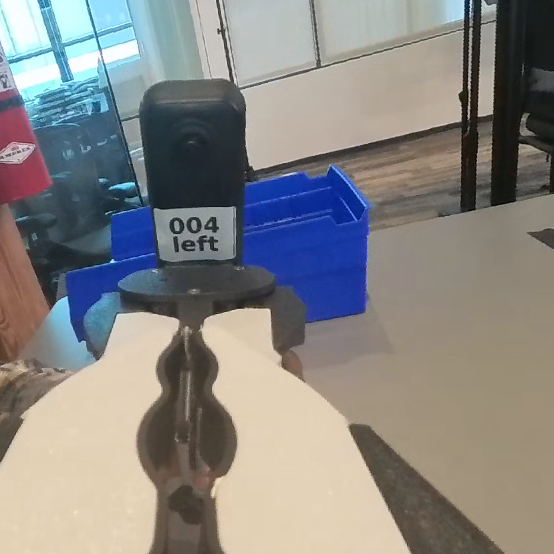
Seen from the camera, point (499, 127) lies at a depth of 133 centimetres.
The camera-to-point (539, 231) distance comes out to 66 centimetres.
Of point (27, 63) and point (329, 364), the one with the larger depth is point (27, 63).
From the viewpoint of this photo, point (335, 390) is 42 centimetres away.
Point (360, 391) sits 41 centimetres from the camera.
